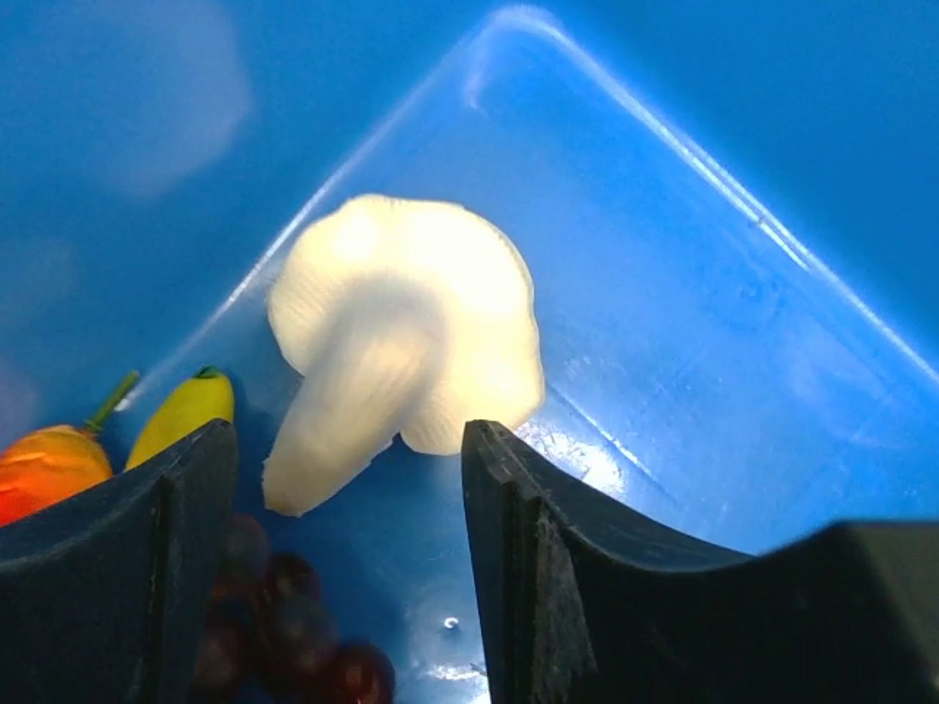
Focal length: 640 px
* **sideways offset of the blue bin located at column 50, row 167 from fingertips:** 0.047 m left.
* **the blue bin located at column 50, row 167 depth along approach from the gripper tips:** 0.010 m.
